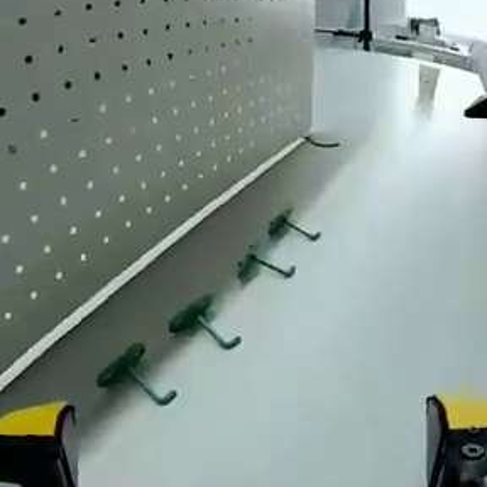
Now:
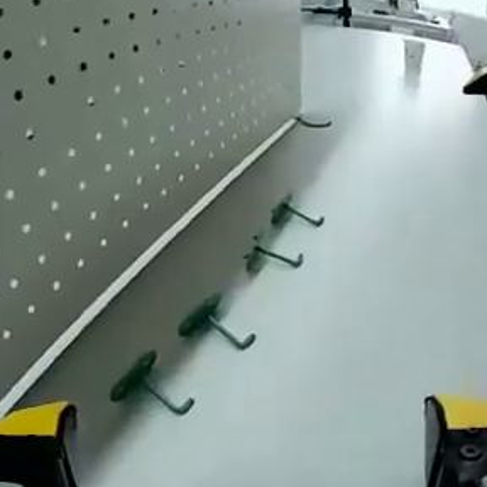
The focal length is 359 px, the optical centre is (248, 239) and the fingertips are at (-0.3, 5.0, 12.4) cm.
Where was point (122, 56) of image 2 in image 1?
[135, 68]
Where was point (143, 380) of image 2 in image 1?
[130, 370]
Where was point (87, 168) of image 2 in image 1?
[96, 169]
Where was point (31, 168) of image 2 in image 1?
[43, 165]
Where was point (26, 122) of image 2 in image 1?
[41, 123]
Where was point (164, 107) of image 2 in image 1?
[172, 118]
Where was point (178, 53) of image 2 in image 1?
[189, 67]
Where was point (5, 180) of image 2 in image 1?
[19, 174]
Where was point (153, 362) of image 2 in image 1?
[141, 354]
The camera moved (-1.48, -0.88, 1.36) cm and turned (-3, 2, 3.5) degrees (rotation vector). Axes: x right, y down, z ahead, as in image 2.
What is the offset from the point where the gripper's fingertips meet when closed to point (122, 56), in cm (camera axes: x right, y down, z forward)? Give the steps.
Match in image 1: (135, 68)
Lens distortion: large, but it has little effect on this depth
Corrected for the turn = (135, 68) rotated by (3, -2, -3.5) degrees = (107, 50)
Parallax in x = 107 - 122 = -15 px
Pixels from centre = 107 - 248 = -141 px
Depth = (focal length · move right - pixels from centre · move ahead) / parallax = (359 · (-1.48) - (-141) · 1.36) / (-15) = (-531.32 - (-191.76)) / (-15) = -339.56 / (-15) = 22.6 cm
Right of the camera ≈ -9.2 cm
Down from the camera ≈ -13.3 cm
Offset = (right, down, depth) - fingertips = (-9.2, -13.3, 22.6) - (-0.3, 5.0, 12.4) = (-8.9, -18.3, 10.2) cm
Between the fingers? no
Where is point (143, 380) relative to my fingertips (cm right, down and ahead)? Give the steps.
Match in image 1: (130, 370)
Lens distortion: large, but it has little effect on this depth
Corrected for the turn = (130, 370) rotated by (3, -2, -3.5) degrees = (126, 358)
Parallax in y = 358 - 380 = -22 px
Pixels from centre = 358 - 239 = 119 px
Depth = (focal length · move down - pixels from centre · move ahead) / parallax = (359 · (-0.88) - 119 · 1.36) / (-22) = (-315.92 - 161.84) / (-22) = -477.76 / (-22) = 21.7 cm
Right of the camera ≈ -6.9 cm
Down from the camera ≈ 9.3 cm
Offset = (right, down, depth) - fingertips = (-6.9, 9.3, 21.7) - (-0.3, 5.0, 12.4) = (-6.6, 4.3, 9.3) cm
Between the fingers? no
